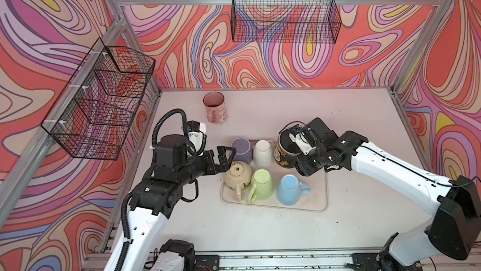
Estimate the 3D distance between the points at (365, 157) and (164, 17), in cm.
89.5
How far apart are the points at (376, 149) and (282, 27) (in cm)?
67.1
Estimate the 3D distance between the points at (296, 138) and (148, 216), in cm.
44.0
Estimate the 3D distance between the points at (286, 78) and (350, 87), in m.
0.33
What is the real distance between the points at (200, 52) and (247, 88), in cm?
29.1
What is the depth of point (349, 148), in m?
0.57
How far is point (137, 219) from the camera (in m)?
0.47
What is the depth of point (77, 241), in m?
0.74
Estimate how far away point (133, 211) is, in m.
0.48
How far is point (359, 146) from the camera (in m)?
0.56
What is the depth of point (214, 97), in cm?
104.4
